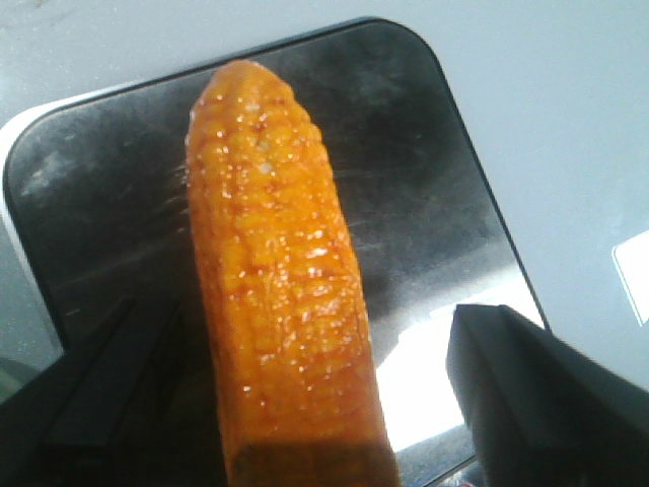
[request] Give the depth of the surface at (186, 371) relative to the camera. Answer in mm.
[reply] 135 millimetres
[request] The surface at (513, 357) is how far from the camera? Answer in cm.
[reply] 9 centimetres
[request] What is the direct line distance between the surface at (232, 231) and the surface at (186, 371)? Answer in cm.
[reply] 5 centimetres
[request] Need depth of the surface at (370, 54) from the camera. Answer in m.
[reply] 0.16 metres
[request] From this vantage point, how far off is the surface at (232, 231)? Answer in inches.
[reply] 4 inches
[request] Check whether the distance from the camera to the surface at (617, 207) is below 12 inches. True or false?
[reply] true
